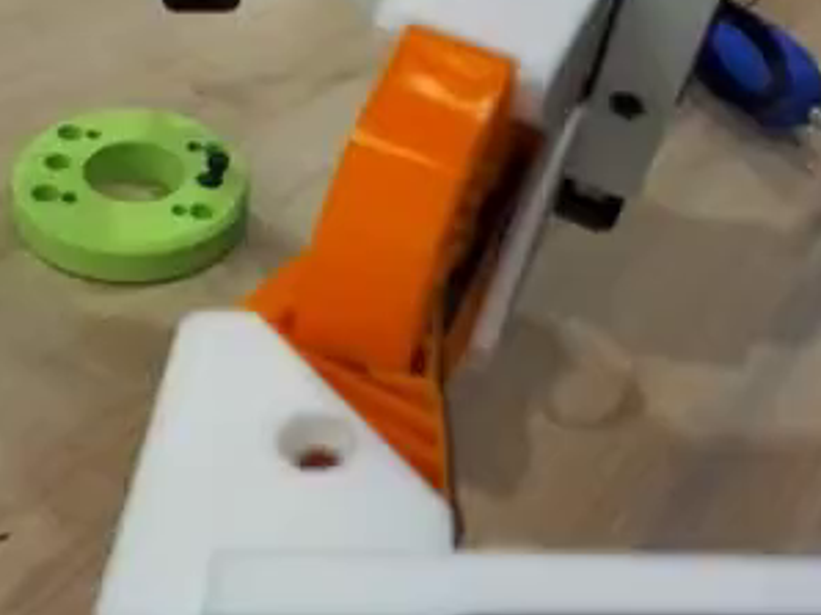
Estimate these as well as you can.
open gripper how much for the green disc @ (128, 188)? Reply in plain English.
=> The real width of the green disc @ (128, 188) is roughly 8.5 centimetres.
